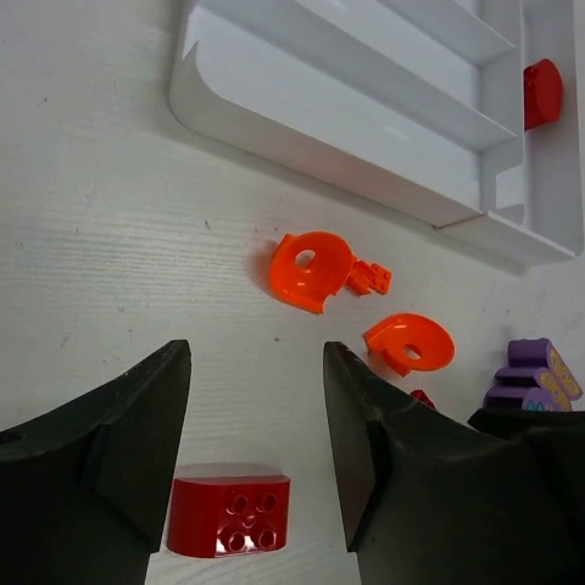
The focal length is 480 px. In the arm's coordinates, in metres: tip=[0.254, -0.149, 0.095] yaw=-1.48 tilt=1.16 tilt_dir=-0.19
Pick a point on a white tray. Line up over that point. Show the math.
White tray: pixel (389, 100)
Going straight down, the gripper lands at: (165, 365)
Gap right in the image ≈ 0.149 m
Gap up in the image ≈ 0.185 m
Image right, in the arm's axes = (cos(yaw), sin(yaw)) = (cos(-1.48), sin(-1.48)) = (0.091, -0.996)
Image up, in the arm's axes = (-sin(yaw), cos(yaw)) = (0.996, 0.091)
Move = gap right × image right + gap up × image up = 0.149 × (0.091, -0.996) + 0.185 × (0.996, 0.091) = (0.198, -0.132) m
Goal = tip + move = (0.254, -0.149) + (0.198, -0.132) = (0.452, -0.281) m
Length of the move = √(0.198² + (-0.132)²) = 0.238 m
Lined up to begin with (within 0.02 m)? 0.238 ≥ 0.02, so no
